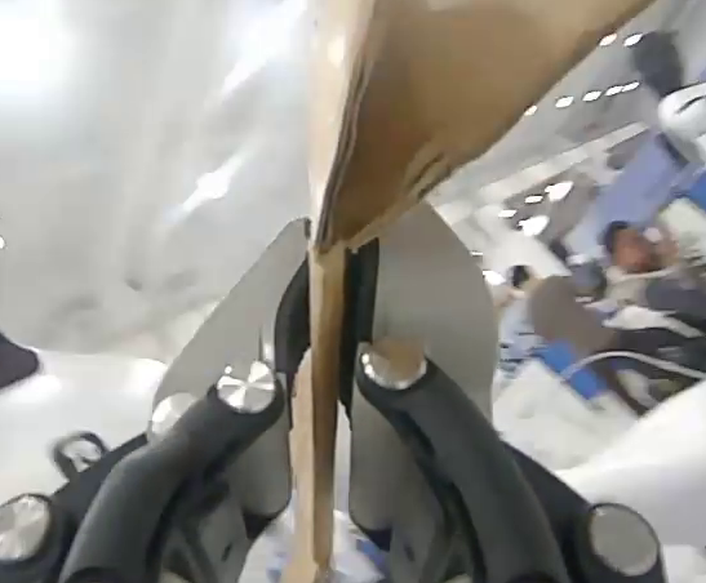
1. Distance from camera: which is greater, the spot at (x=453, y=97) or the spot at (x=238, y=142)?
The spot at (x=238, y=142).
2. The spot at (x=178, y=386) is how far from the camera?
9.4 centimetres.
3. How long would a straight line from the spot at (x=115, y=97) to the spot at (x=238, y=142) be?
114.6 centimetres.
